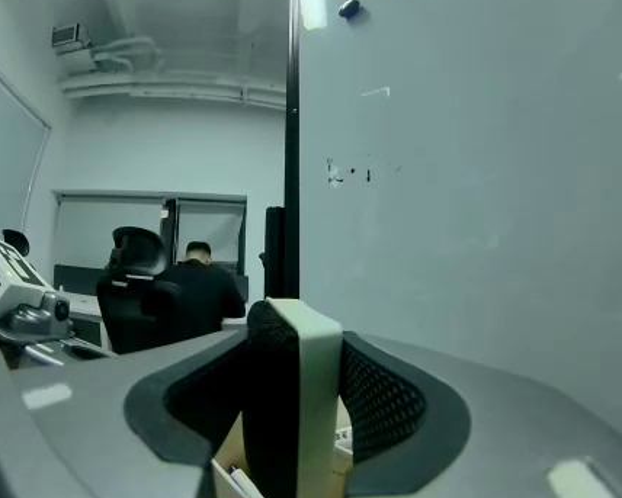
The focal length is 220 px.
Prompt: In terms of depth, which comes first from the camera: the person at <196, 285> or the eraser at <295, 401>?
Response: That would be the eraser.

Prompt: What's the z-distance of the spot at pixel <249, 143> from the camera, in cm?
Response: I'd say 214.0 cm.

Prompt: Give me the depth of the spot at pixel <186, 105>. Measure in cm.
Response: 189.6 cm from the camera.

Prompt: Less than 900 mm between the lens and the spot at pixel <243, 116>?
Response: no

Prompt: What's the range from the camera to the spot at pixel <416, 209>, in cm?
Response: Roughly 14.3 cm from the viewpoint.

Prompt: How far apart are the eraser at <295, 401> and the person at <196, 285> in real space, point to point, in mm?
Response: About 1228 mm, straight-line.

